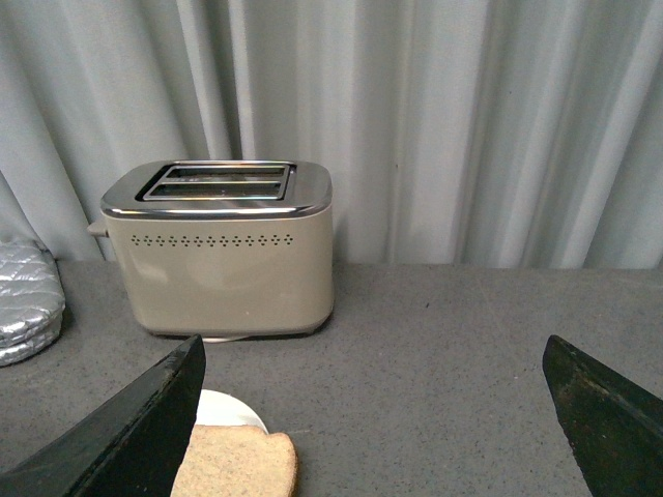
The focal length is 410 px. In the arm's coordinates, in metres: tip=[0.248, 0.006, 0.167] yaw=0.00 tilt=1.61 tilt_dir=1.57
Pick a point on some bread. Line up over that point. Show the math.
Bread: at (233, 461)
Spot straight below the gripper: below the picture
Error right in the picture ≈ -0.099 m
Error up in the picture ≈ 0.149 m
Picture right, in the arm's axes = (cos(yaw), sin(yaw)) = (cos(0.00), sin(0.00)) = (1.000, 0.000)
Picture up, in the arm's axes = (-sin(yaw), cos(yaw)) = (0.000, 1.000)
Move = error right × picture right + error up × picture up = -0.099 × (1.000, 0.000) + 0.149 × (0.000, 1.000) = (-0.099, 0.149) m
Target = tip + move = (0.248, 0.006) + (-0.099, 0.149) = (0.149, 0.155) m
Length of the move = √((-0.099)² + 0.149²) = 0.179 m
Lined up before moving (within 0.02 m)? 0.179 ≥ 0.02, so no
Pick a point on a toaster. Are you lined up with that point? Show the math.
Toaster: at (222, 249)
Spot straight below the gripper: below the picture
Error right in the picture ≈ -0.128 m
Error up in the picture ≈ 0.309 m
Picture right, in the arm's axes = (cos(yaw), sin(yaw)) = (cos(0.00), sin(0.00)) = (1.000, 0.000)
Picture up, in the arm's axes = (-sin(yaw), cos(yaw)) = (0.000, 1.000)
Move = error right × picture right + error up × picture up = -0.128 × (1.000, 0.000) + 0.309 × (0.000, 1.000) = (-0.128, 0.309) m
Target = tip + move = (0.248, 0.006) + (-0.128, 0.309) = (0.120, 0.315) m
Length of the move = √((-0.128)² + 0.309²) = 0.334 m
Lined up (within 0.02 m)? 0.334 ≥ 0.02, so no
